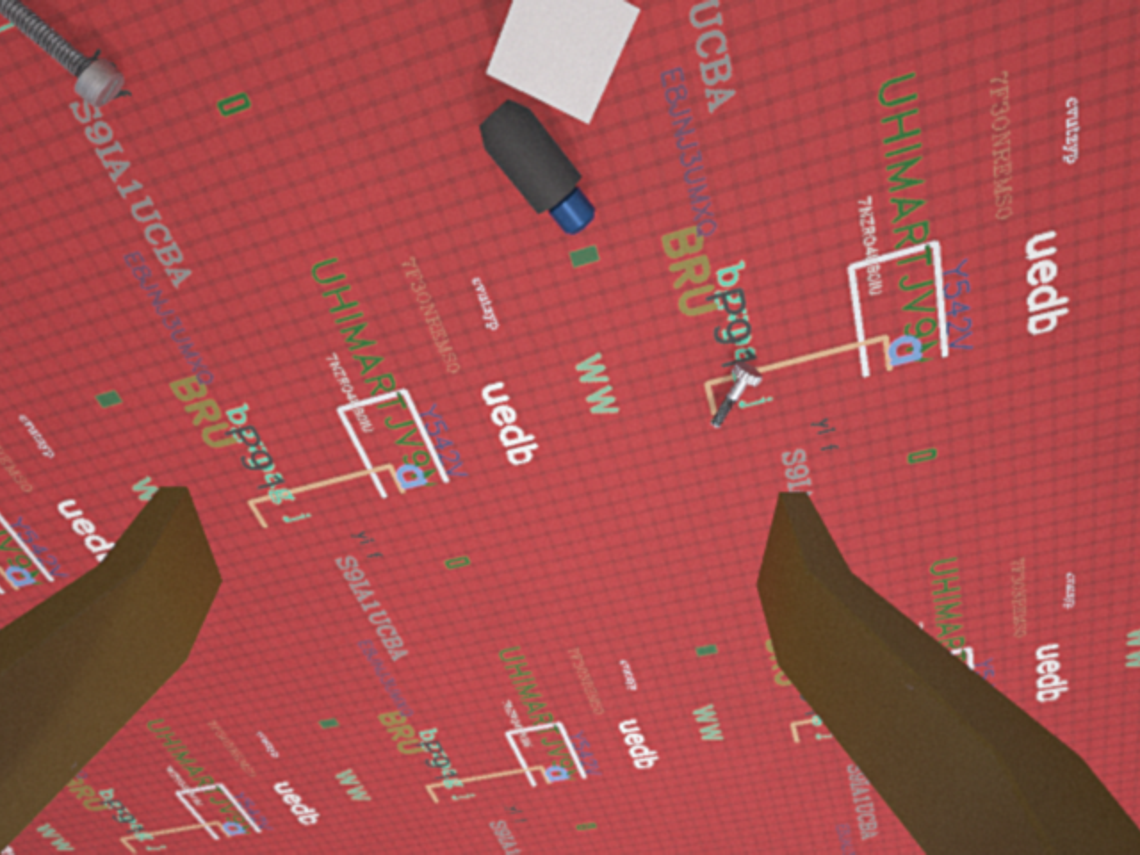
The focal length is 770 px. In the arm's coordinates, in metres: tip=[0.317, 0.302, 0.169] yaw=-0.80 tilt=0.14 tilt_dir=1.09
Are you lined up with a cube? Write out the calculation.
Cube: at (563, 50)
Where the gripper would land: (548, 219)
Error right in the image ≈ 0.006 m
Error up in the image ≈ 0.059 m
Image right, in the arm's axes = (cos(yaw), sin(yaw)) = (cos(-0.80), sin(-0.80)) = (0.697, -0.717)
Image up, in the arm's axes = (-sin(yaw), cos(yaw)) = (0.717, 0.697)
Move = error right × image right + error up × image up = 0.006 × (0.697, -0.717) + 0.059 × (0.717, 0.697) = (0.046, 0.037) m
New position = tip + move = (0.317, 0.302) + (0.046, 0.037) = (0.363, 0.339) m
Distance to move = √(0.046² + 0.037²) = 0.059 m
Lined up (within 0.02 m)? 0.059 ≥ 0.02, so no
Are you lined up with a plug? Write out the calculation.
Plug: at (537, 166)
Where the gripper would land: (548, 219)
Error right in the image ≈ -0.002 m
Error up in the image ≈ 0.023 m
Image right, in the arm's axes = (cos(yaw), sin(yaw)) = (cos(-0.80), sin(-0.80)) = (0.697, -0.717)
Image up, in the arm's axes = (-sin(yaw), cos(yaw)) = (0.717, 0.697)
Move = error right × image right + error up × image up = -0.002 × (0.697, -0.717) + 0.023 × (0.717, 0.697) = (0.015, 0.017) m
New position = tip + move = (0.317, 0.302) + (0.015, 0.017) = (0.332, 0.319) m
Distance to move = √(0.015² + 0.017²) = 0.023 m
Lined up (within 0.02 m)? 0.023 ≥ 0.02, so no
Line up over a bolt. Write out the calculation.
Bolt: at (736, 390)
Where the gripper would land: (548, 219)
Error right in the image ≈ 0.077 m
Error up in the image ≈ -0.065 m
Image right, in the arm's axes = (cos(yaw), sin(yaw)) = (cos(-0.80), sin(-0.80)) = (0.697, -0.717)
Image up, in the arm's axes = (-sin(yaw), cos(yaw)) = (0.717, 0.697)
Move = error right × image right + error up × image up = 0.077 × (0.697, -0.717) + (-0.065) × (0.717, 0.697) = (0.007, -0.101) m
New position = tip + move = (0.317, 0.302) + (0.007, -0.101) = (0.324, 0.201) m
Distance to move = √(0.007² + (-0.101)²) = 0.101 m
Lined up before moving (within 0.02 m)? 0.101 ≥ 0.02, so no
